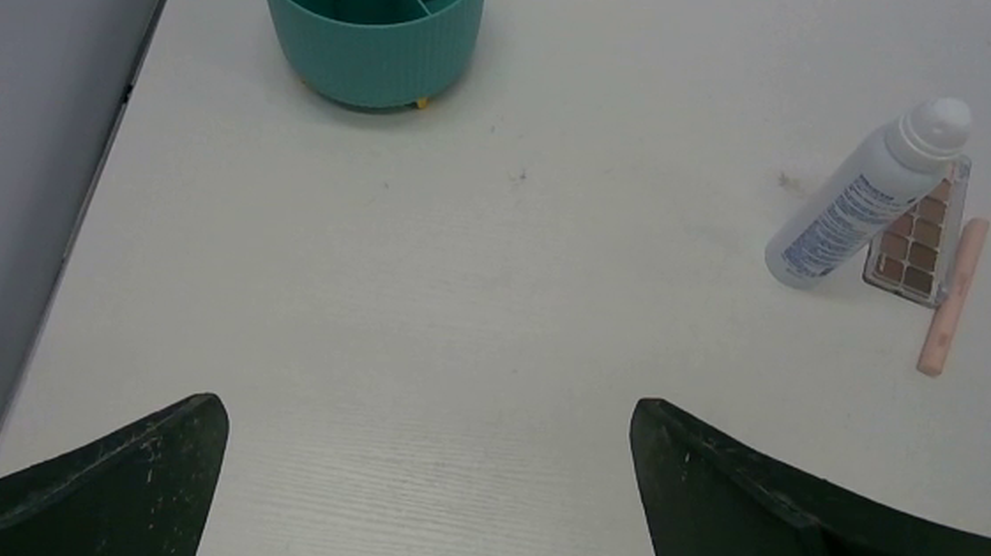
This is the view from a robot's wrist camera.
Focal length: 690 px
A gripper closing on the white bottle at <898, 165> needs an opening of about 4.1 centimeters.
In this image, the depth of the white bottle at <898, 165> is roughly 34.4 centimeters.
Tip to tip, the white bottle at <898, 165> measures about 15.0 centimeters.
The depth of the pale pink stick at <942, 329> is 44.4 centimeters.
